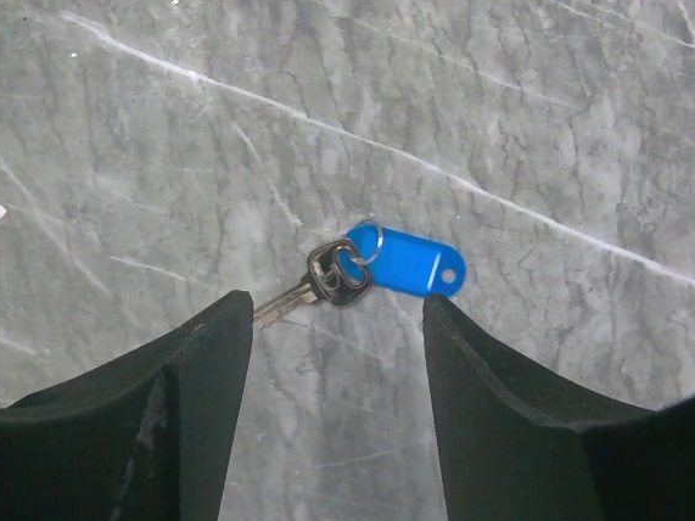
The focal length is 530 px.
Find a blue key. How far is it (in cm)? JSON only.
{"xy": [418, 267], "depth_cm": 20.1}
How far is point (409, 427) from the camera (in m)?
0.21
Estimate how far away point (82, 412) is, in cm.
6.6
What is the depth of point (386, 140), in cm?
20.1
